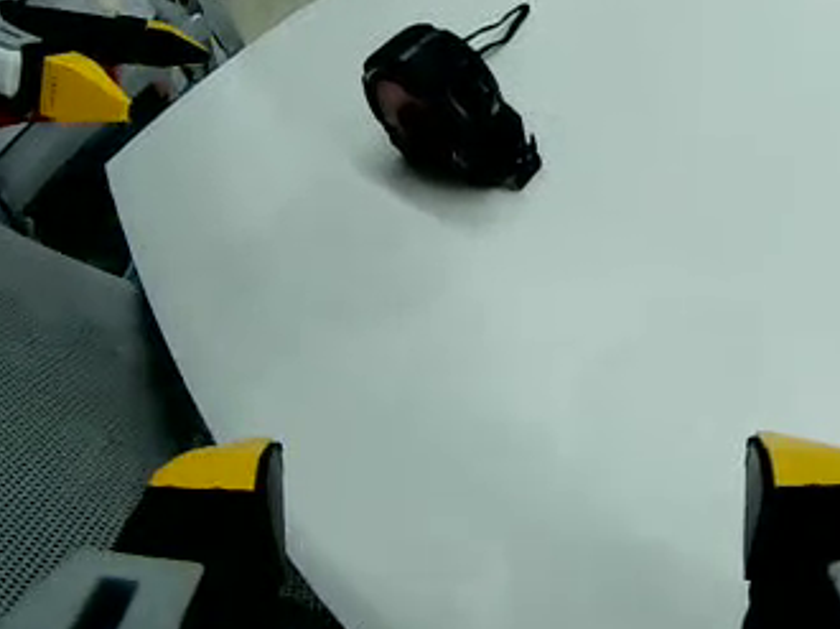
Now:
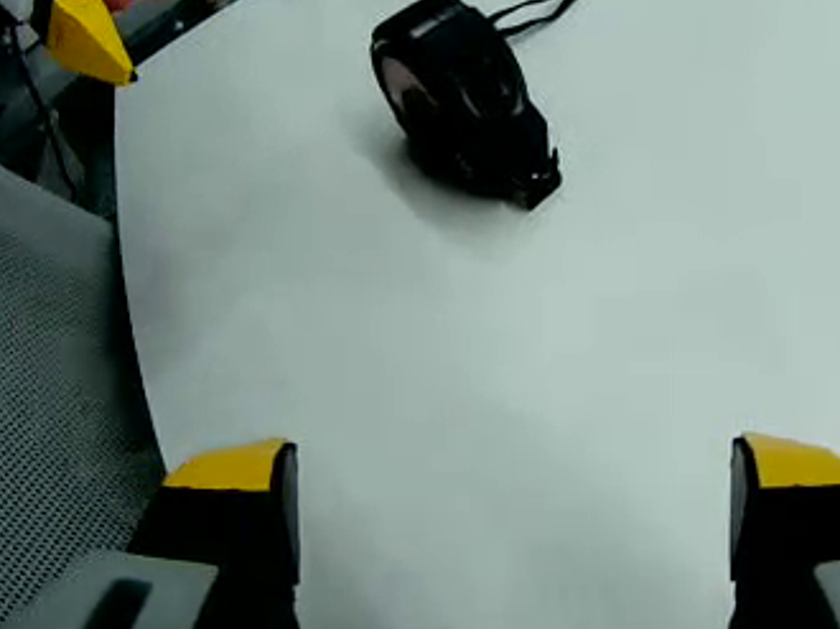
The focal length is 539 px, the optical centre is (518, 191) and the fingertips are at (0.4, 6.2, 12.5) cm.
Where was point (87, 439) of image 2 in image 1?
[140, 470]
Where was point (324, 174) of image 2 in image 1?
[332, 195]
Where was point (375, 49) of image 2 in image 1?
[367, 78]
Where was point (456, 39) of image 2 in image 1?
[439, 57]
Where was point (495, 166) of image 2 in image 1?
[485, 156]
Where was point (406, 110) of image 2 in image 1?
[401, 125]
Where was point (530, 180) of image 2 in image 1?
[516, 165]
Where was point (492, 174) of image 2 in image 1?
[483, 166]
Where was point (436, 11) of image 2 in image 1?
[418, 37]
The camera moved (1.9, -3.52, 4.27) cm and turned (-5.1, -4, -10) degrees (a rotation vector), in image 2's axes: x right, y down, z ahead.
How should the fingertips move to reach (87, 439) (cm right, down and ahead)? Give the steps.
Same point in image 1: (140, 470)
Lens distortion: too large to triangulate
Estimated depth ~ 18.8 cm
Right of the camera ~ -22.1 cm
Down from the camera ~ 12.7 cm
From the fingertips = (right, down, depth) - fingertips = (-22.1, 12.7, 18.8) - (0.4, 6.2, 12.5) = (-22.5, 6.5, 6.3) cm
Between the fingers? no
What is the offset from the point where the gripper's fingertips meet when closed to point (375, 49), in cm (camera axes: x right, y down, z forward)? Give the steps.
Same point in image 1: (367, 78)
Lens distortion: small
With the camera's turn undone = (367, 78) rotated by (5.1, 4, 10) degrees = (430, 8)
Parallax in x = 430 - 375 = 55 px
Pixels from centre = 430 - 518 = -88 px
Depth = (focal length * move right - pixels from centre * move ahead) / parallax = (539 * 1.9 - (-88) * 4.27) / 55 = (1024.1 - (-375.76)) / 55 = 1399.86 / 55 = 25.5 cm
Right of the camera ~ -7.1 cm
Down from the camera ~ -7.0 cm
From the fingertips = (right, down, depth) - fingertips = (-7.1, -7.0, 25.5) - (0.4, 6.2, 12.5) = (-7.5, -13.2, 13.0) cm
Between the fingers? no
